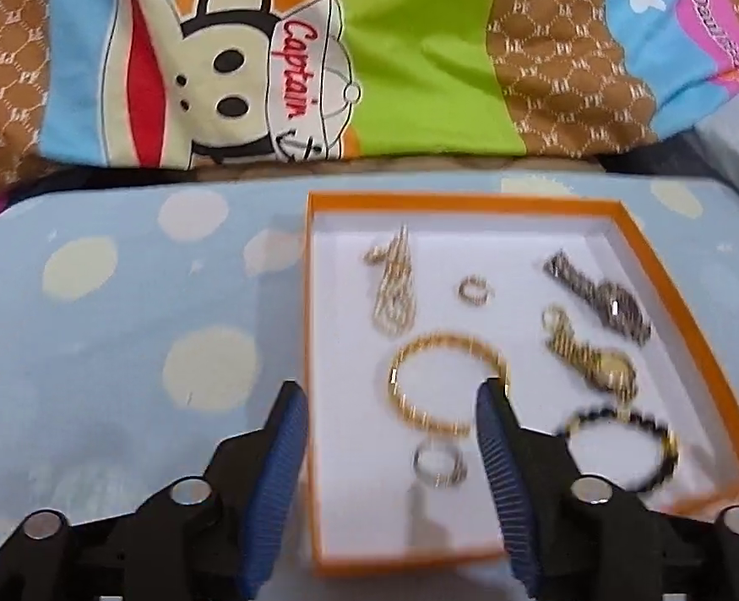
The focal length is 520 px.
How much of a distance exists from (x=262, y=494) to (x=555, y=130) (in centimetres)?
45.8

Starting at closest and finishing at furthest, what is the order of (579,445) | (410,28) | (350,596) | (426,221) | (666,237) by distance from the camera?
(350,596) < (579,445) < (426,221) < (666,237) < (410,28)

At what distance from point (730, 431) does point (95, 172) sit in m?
0.477

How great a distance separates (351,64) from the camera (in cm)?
41.1

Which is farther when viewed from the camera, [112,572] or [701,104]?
[701,104]

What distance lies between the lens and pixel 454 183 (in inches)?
14.38

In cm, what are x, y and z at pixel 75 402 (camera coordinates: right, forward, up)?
(-14.6, 22.6, -5.3)

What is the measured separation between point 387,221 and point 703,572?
0.897ft

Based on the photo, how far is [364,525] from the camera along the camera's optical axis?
0.203m

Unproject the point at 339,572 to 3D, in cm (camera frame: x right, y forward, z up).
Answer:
(-1.2, 17.5, -10.1)

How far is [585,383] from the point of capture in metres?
0.256

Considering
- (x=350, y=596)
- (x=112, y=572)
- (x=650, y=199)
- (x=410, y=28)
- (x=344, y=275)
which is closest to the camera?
(x=112, y=572)

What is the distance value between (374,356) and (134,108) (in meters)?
0.279

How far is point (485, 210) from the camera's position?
1.037 feet

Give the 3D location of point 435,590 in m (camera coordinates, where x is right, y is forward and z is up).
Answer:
(0.025, 0.185, -0.117)

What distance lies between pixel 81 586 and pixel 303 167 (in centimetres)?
38.4

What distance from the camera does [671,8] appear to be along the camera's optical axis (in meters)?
0.456

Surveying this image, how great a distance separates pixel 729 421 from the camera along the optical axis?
0.216m

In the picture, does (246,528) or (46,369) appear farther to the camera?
(46,369)

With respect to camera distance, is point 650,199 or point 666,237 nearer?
point 666,237

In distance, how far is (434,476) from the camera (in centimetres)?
21.9

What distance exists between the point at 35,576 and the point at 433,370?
217mm

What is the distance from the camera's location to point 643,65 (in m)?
0.429
